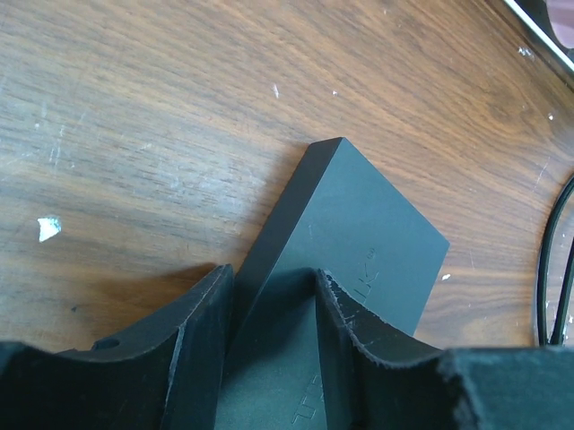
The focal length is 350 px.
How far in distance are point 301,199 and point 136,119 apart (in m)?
0.07

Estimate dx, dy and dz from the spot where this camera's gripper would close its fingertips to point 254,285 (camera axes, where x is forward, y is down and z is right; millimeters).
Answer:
(-6, 3, -7)

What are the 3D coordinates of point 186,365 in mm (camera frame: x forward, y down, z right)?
(75, 32, -23)

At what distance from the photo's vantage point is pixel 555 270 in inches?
13.53

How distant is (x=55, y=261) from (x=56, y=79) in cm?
6.2

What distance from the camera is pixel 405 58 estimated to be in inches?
8.29

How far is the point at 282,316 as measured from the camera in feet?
0.47

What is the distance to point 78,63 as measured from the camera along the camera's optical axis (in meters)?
0.12

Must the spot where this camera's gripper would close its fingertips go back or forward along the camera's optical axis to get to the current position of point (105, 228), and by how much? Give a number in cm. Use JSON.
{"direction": "back", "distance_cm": 2.0}

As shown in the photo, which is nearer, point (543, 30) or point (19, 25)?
point (19, 25)

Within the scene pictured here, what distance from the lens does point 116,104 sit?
0.13 meters

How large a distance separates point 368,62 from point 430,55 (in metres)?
0.06

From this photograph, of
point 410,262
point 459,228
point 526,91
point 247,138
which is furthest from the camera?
point 526,91

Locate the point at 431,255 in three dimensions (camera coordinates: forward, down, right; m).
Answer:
(0.192, 0.021, 0.076)

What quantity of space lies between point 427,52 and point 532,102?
0.15 meters

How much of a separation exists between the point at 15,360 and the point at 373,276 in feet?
0.49

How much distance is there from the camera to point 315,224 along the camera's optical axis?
0.15m

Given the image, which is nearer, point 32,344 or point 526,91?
point 32,344

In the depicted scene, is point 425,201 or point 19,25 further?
point 425,201

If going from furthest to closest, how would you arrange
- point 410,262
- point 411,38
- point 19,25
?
1. point 411,38
2. point 410,262
3. point 19,25

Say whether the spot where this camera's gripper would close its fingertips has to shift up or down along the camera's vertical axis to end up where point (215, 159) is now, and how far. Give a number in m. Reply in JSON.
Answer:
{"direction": "up", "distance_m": 0.049}

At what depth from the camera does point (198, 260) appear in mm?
148

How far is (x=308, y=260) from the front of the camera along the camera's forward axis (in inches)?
5.80

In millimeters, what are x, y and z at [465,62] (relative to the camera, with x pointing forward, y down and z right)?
(244, -110, 121)

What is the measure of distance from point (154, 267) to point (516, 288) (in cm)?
30.1

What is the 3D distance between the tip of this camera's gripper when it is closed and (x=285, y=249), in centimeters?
1.4

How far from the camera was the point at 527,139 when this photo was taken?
29.9 centimetres
